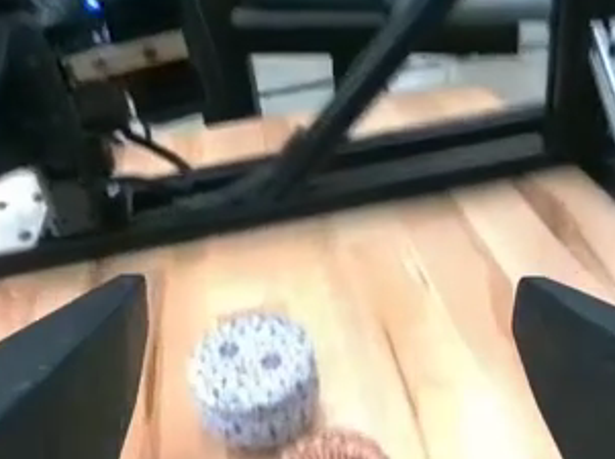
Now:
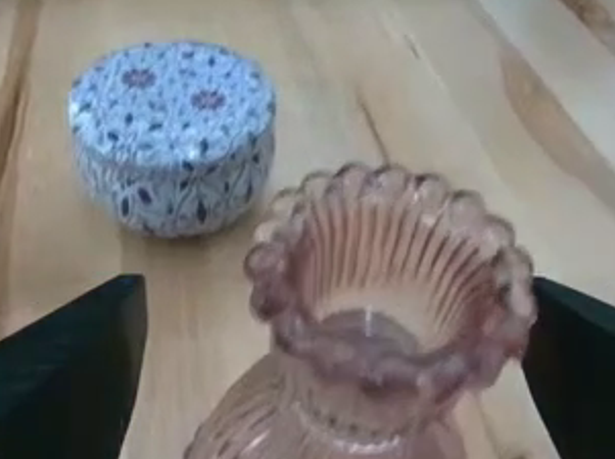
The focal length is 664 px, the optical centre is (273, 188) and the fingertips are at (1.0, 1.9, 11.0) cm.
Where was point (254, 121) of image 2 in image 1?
[299, 375]
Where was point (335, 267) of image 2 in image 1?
out of view
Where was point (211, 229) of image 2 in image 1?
[281, 442]
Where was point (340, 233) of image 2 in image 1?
out of view
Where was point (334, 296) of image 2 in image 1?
out of view
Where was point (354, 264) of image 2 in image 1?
out of view
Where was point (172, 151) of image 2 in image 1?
[251, 401]
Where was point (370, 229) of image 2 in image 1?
out of view
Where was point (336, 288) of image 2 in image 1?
out of view
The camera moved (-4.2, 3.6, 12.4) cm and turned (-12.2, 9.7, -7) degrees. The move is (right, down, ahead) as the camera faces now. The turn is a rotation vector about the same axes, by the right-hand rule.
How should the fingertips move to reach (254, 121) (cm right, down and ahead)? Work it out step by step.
Same point in image 1: (299, 375)
Lens distortion: small
With the camera's turn undone = (299, 375) rotated by (12.2, -9.7, 7) degrees = (173, 225)
Parallax in y = 225 - 121 = 104 px
Pixels from centre = 225 - 188 = 37 px
Depth = (focal length * move down - pixels from centre * move ahead) / parallax = (664 * 3.6 - 37 * 12.4) / 104 = (2390.4 - 458.8) / 104 = 1931.6 / 104 = 18.6 cm
Right of the camera = (x - centre x) * depth / focal length = (254 - 273) * 18.6 / 664 = -0.5 cm
Down from the camera = (y - centre y) * depth / focal length = (121 - 188) * 18.6 / 664 = -1.9 cm
From the fingertips = (right, down, depth) - fingertips = (-0.5, -1.9, 18.6) - (1.0, 1.9, 11.0) = (-1.5, -3.8, 7.6) cm
Between the fingers? no
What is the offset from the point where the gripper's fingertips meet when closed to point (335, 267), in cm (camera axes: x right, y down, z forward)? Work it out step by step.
Same point in image 1: out of view, so can't triangulate
Depth ≈ 10.0 cm
Right of the camera = (x - centre x) * depth / focal length = (335 - 273) * 10.0 / 664 = 0.9 cm
Down from the camera = (y - centre y) * depth / focal length = (267 - 188) * 10.0 / 664 = 1.2 cm
From the fingertips = (right, down, depth) - fingertips = (0.9, 1.2, 10.0) - (1.0, 1.9, 11.0) = (-0.1, -0.7, -1.0) cm
Between the fingers? maybe
